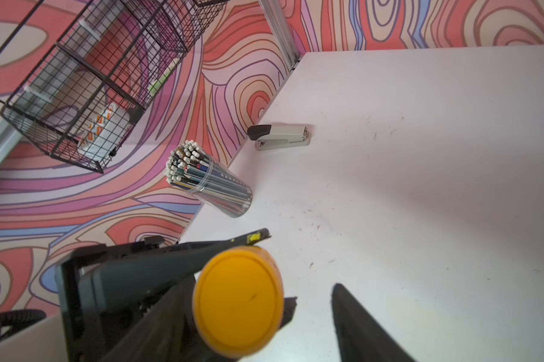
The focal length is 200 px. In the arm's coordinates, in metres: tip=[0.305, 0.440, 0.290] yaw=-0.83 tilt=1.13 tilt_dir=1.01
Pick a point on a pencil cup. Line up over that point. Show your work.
Pencil cup: pixel (208, 184)
Where the gripper would land: (260, 296)
Gap right in the image ≈ -0.194 m
Gap up in the image ≈ 0.200 m
Image right, in the arm's axes = (cos(yaw), sin(yaw)) = (cos(-0.83), sin(-0.83)) = (0.675, -0.738)
Image up, in the arm's axes = (-sin(yaw), cos(yaw)) = (0.738, 0.675)
Move = gap right × image right + gap up × image up = -0.194 × (0.675, -0.738) + 0.200 × (0.738, 0.675) = (0.017, 0.278) m
Goal = tip + move = (0.305, 0.440) + (0.017, 0.278) = (0.322, 0.718) m
Distance to move = √(0.017² + 0.278²) = 0.279 m
Lined up already (within 0.02 m)? 0.279 ≥ 0.02, so no
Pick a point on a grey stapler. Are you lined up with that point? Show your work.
Grey stapler: pixel (278, 135)
Where the gripper would land: (260, 296)
Gap right in the image ≈ -0.076 m (as if seen from straight overhead; perspective puts the point's pixel right of the landing spot)
Gap up in the image ≈ 0.333 m
Image right, in the arm's axes = (cos(yaw), sin(yaw)) = (cos(-0.83), sin(-0.83)) = (0.675, -0.738)
Image up, in the arm's axes = (-sin(yaw), cos(yaw)) = (0.738, 0.675)
Move = gap right × image right + gap up × image up = -0.076 × (0.675, -0.738) + 0.333 × (0.738, 0.675) = (0.194, 0.281) m
Goal = tip + move = (0.305, 0.440) + (0.194, 0.281) = (0.499, 0.721) m
Distance to move = √(0.194² + 0.281²) = 0.341 m
Lined up (within 0.02 m)? 0.341 ≥ 0.02, so no
